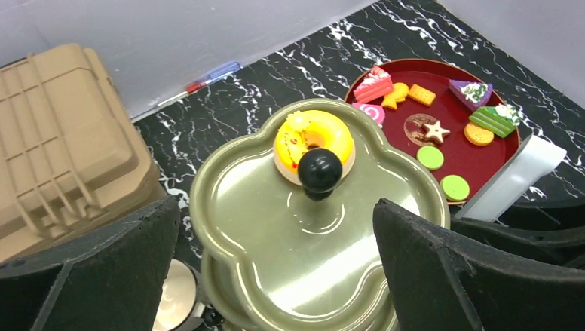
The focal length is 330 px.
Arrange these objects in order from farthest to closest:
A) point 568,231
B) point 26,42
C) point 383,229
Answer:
point 26,42 → point 568,231 → point 383,229

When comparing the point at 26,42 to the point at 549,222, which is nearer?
the point at 549,222

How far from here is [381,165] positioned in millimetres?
286

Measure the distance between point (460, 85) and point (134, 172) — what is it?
56.4cm

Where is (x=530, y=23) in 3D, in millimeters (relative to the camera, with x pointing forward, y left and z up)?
(655, -472, 282)

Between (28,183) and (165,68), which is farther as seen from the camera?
(165,68)

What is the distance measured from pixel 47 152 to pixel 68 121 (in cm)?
4.1

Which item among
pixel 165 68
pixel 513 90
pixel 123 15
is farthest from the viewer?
pixel 513 90

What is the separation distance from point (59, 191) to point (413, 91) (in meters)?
0.577

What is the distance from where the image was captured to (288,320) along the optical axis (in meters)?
0.219

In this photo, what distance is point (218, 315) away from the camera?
448mm

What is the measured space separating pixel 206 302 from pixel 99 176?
0.191 m

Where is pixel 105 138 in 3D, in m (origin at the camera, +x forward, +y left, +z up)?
(0.330, 0.194, 0.028)

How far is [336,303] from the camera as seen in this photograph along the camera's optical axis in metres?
0.231

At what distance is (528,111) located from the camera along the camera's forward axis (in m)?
0.621

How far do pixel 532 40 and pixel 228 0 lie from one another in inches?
23.89

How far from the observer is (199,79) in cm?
64.6

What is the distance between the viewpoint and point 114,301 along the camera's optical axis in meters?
0.090

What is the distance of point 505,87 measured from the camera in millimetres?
646

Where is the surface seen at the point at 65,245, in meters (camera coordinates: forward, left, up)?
(0.088, 0.064, -0.022)

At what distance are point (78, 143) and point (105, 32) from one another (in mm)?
247

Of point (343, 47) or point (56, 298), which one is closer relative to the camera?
point (56, 298)

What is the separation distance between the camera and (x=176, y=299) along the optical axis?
14.66 inches
